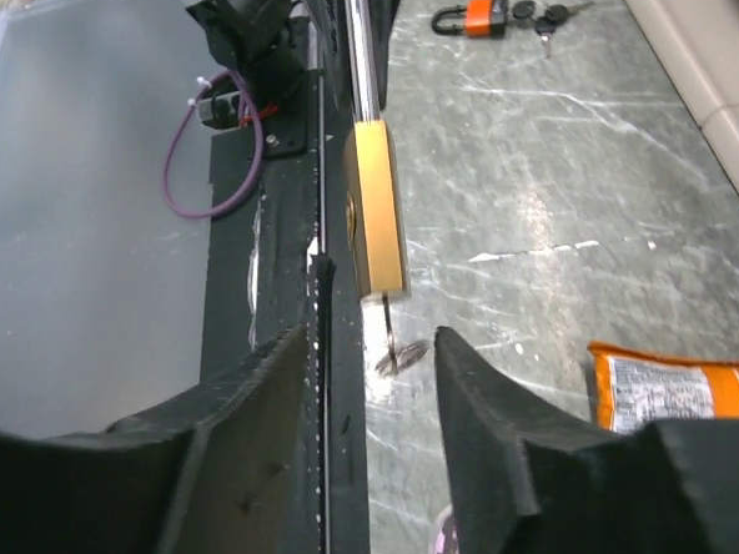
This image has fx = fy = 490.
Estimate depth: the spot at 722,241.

39.0 centimeters.

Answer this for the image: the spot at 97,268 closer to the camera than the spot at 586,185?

No.

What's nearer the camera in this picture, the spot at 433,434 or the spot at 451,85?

The spot at 433,434.

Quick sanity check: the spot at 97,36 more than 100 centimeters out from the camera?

No.

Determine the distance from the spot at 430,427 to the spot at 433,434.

0.7 centimeters.

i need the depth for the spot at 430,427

39.7 centimeters.

